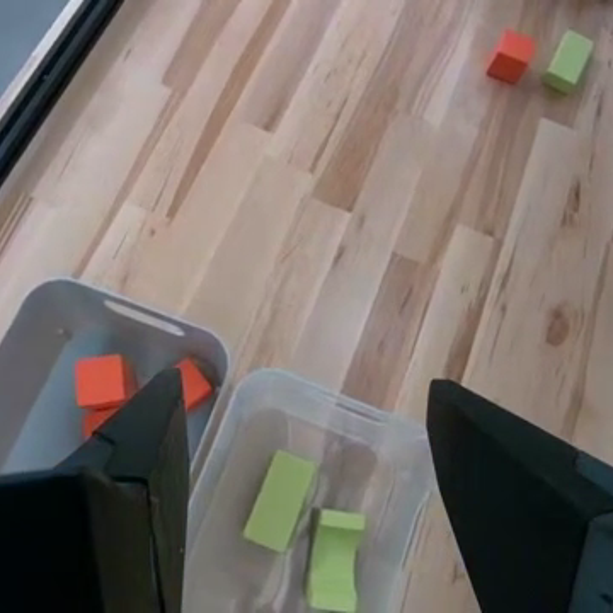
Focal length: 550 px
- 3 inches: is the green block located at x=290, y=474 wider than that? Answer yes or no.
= no
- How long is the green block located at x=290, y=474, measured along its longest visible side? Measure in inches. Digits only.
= 2.5
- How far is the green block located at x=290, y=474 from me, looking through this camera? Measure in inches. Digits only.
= 15.2
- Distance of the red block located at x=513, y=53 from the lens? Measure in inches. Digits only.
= 20.2
